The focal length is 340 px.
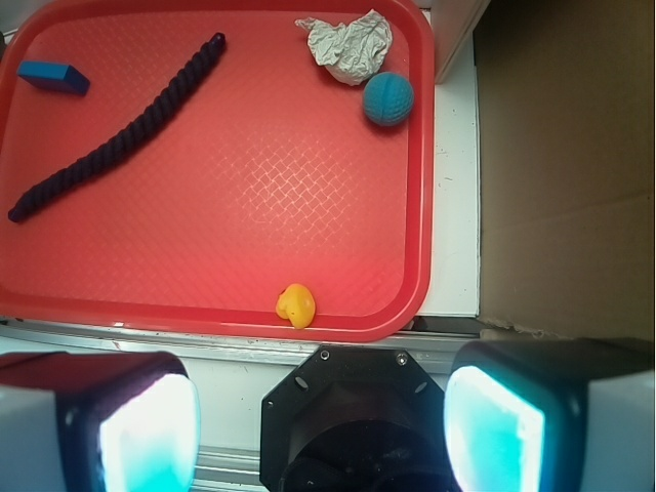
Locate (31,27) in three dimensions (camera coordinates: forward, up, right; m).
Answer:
(0.303, 0.230, -0.288)

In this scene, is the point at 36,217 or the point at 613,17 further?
the point at 36,217

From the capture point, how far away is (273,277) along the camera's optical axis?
0.954 ft

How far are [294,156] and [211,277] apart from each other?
0.418 feet

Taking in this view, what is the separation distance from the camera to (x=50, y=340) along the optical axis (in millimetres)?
297

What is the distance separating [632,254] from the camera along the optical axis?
0.141m

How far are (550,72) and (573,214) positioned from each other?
3.55 inches

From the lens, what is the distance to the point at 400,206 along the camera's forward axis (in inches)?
11.46

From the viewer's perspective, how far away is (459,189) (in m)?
0.289

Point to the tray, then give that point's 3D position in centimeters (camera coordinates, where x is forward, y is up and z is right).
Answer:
[257,215], at (29.3, 3.0, -4.7)

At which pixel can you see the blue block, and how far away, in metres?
(54,77), 0.282 metres

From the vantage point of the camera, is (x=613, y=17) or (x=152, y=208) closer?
(x=613, y=17)

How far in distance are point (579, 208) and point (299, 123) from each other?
217 mm

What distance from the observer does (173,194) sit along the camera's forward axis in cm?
29.5

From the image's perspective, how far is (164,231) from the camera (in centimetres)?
29.4

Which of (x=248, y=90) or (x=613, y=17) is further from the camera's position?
(x=248, y=90)

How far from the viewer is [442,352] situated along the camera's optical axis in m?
0.285

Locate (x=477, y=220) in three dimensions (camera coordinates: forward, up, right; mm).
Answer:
(290, 26, 144)

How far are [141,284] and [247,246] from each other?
99mm
